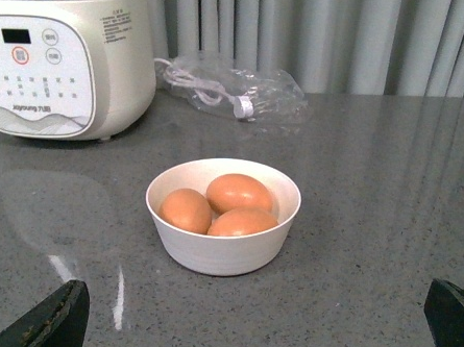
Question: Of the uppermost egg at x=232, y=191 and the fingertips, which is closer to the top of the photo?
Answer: the uppermost egg at x=232, y=191

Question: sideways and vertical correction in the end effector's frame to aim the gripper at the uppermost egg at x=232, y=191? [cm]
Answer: right 0.5cm, then down 9.6cm

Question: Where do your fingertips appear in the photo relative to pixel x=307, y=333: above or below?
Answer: above

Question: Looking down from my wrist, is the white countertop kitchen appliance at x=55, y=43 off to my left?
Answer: yes

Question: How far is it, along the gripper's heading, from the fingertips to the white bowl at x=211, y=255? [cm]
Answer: 15.2cm

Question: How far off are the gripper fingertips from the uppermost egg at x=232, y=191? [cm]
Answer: 24.3cm

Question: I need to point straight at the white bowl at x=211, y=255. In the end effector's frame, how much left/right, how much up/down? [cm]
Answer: left 1.2cm, then down 10.7cm

